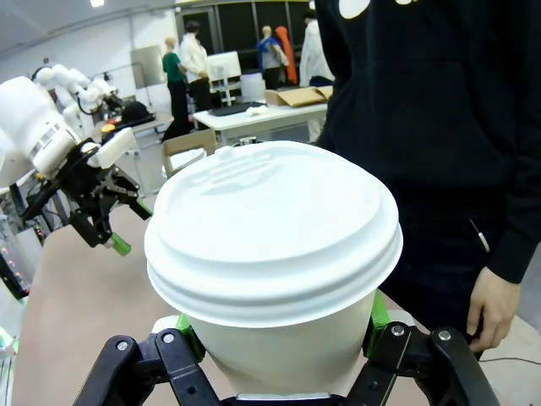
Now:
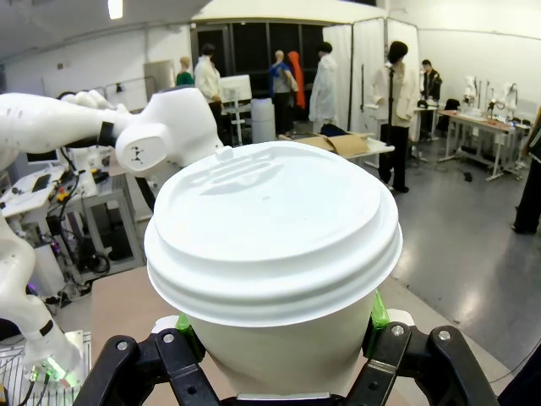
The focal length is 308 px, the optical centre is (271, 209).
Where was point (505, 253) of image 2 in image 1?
hidden
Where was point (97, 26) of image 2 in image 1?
[81, 16]
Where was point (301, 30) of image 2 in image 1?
[288, 7]
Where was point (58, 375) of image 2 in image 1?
[5, 343]
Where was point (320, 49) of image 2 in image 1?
[306, 16]
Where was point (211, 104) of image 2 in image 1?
[197, 81]
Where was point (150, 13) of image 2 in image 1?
out of view
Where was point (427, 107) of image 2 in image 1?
hidden
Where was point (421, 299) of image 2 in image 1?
hidden
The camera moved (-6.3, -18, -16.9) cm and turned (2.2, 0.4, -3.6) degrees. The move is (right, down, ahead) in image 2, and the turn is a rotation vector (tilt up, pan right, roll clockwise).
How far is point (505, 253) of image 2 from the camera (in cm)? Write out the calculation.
Match in image 1: hidden, so can't triangulate
Depth by eye ≈ 223.1 cm
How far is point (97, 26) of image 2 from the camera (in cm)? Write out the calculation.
Match in image 1: (81, 16)
Lens distortion: too large to triangulate
Depth by eye ≈ 422.9 cm
